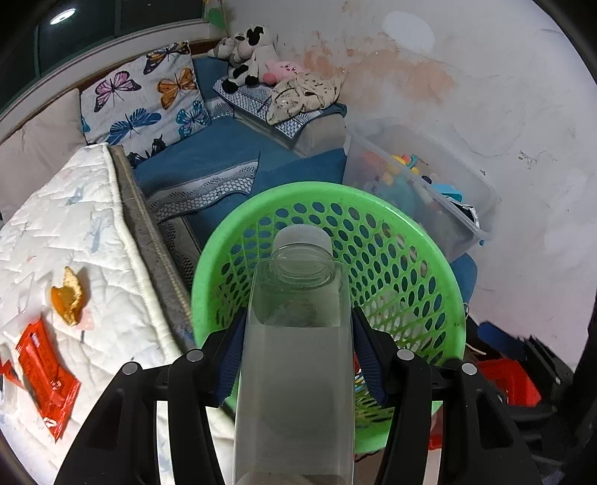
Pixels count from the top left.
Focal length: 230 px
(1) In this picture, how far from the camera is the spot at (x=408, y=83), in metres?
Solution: 0.531m
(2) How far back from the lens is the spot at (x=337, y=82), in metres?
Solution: 0.719m
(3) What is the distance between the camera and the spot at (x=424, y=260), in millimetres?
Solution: 251mm
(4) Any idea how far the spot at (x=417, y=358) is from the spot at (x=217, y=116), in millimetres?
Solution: 1275mm
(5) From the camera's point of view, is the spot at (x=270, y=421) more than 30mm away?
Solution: Yes
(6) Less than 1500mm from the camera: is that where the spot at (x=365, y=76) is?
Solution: Yes
